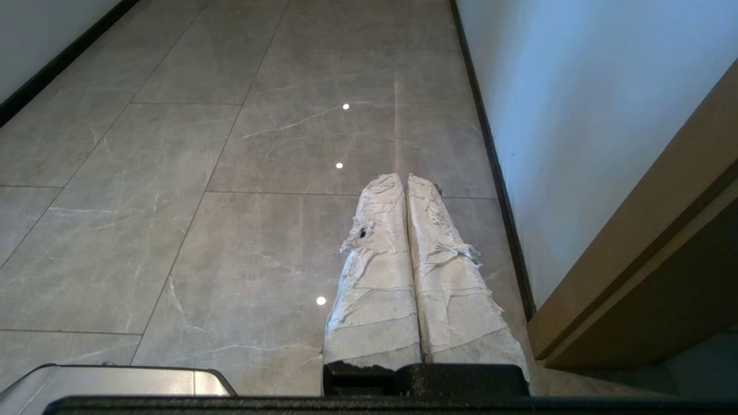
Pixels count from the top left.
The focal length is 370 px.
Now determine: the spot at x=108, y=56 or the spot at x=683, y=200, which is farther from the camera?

the spot at x=108, y=56

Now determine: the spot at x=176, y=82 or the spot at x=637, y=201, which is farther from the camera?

the spot at x=176, y=82

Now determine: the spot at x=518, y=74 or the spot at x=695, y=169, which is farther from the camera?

the spot at x=518, y=74

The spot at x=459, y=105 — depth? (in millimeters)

around 1345mm

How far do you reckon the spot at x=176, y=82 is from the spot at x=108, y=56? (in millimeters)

around 419mm

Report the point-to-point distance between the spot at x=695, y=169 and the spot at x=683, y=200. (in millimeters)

around 38mm

